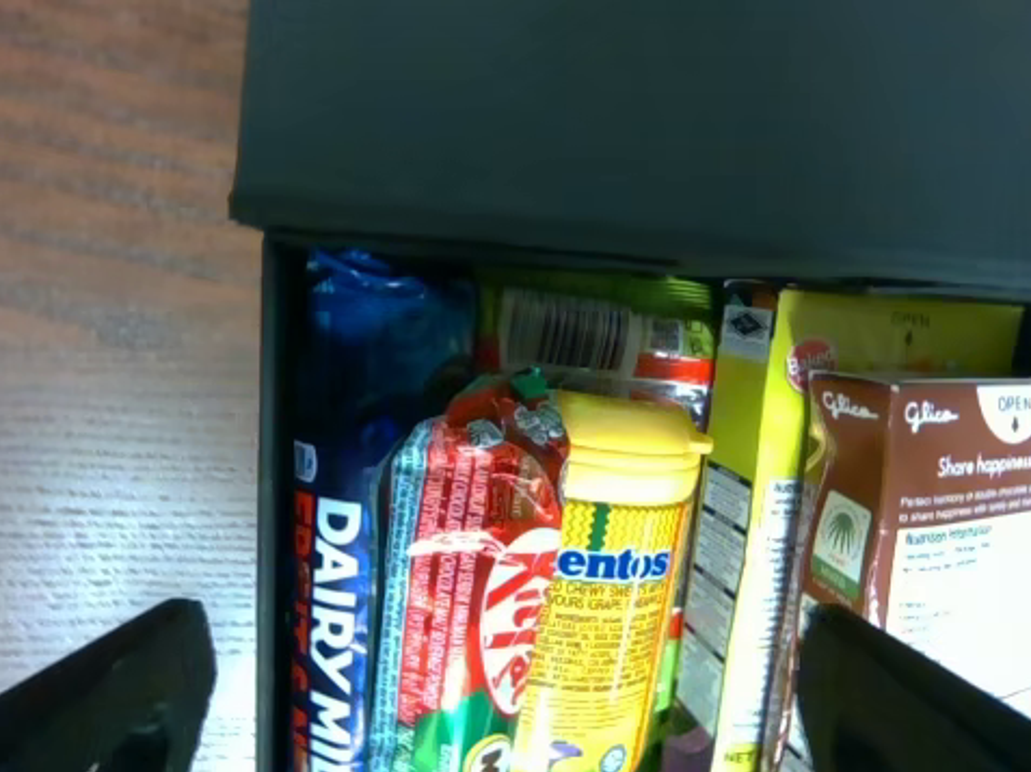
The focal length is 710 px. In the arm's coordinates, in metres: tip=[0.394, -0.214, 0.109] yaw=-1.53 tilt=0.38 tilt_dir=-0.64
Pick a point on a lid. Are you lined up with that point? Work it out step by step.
Lid: at (807, 139)
Where the gripper would land: (449, 550)
Offset right in the image ~ 0.077 m
Offset up in the image ~ 0.077 m
Image right, in the arm's axes = (cos(yaw), sin(yaw)) = (cos(-1.53), sin(-1.53)) = (0.041, -0.999)
Image up, in the arm's axes = (-sin(yaw), cos(yaw)) = (0.999, 0.041)
Move = offset right * image right + offset up * image up = 0.077 * (0.041, -0.999) + 0.077 * (0.999, 0.041) = (0.080, -0.074) m
Goal = tip + move = (0.394, -0.214) + (0.080, -0.074) = (0.474, -0.288) m
Length of the move = sqrt(0.080**2 + (-0.074)**2) = 0.109 m
Lined up (within 0.02 m)? 0.109 >= 0.02, so no
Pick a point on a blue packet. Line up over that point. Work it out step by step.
Blue packet: at (385, 364)
Where the gripper would land: (449, 550)
Offset right in the image ~ -0.008 m
Offset up in the image ~ 0.028 m
Image right, in the arm's axes = (cos(yaw), sin(yaw)) = (cos(-1.53), sin(-1.53)) = (0.041, -0.999)
Image up, in the arm's axes = (-sin(yaw), cos(yaw)) = (0.999, 0.041)
Move = offset right * image right + offset up * image up = -0.008 * (0.041, -0.999) + 0.028 * (0.999, 0.041) = (0.028, 0.009) m
Goal = tip + move = (0.394, -0.214) + (0.028, 0.009) = (0.422, -0.205) m
Length of the move = sqrt(0.028**2 + 0.009**2) = 0.029 m
Already lined up (within 0.02 m)? 0.029 >= 0.02, so no
